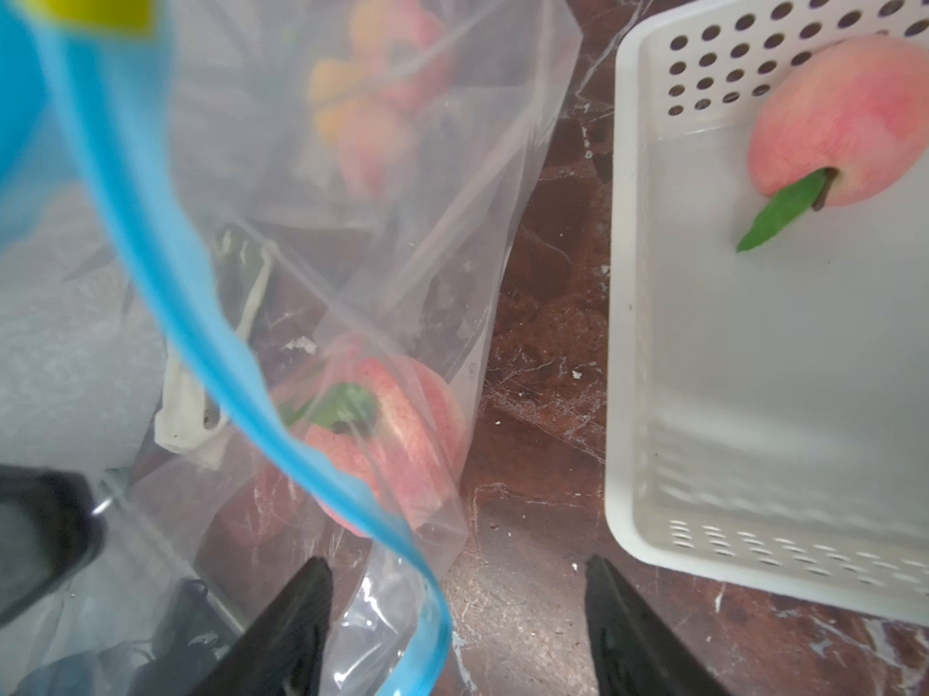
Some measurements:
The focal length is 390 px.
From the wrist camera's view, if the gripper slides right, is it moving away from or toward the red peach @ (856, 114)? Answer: Toward
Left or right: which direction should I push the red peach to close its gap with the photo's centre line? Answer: Left
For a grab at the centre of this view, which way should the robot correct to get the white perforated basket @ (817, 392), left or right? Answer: Right
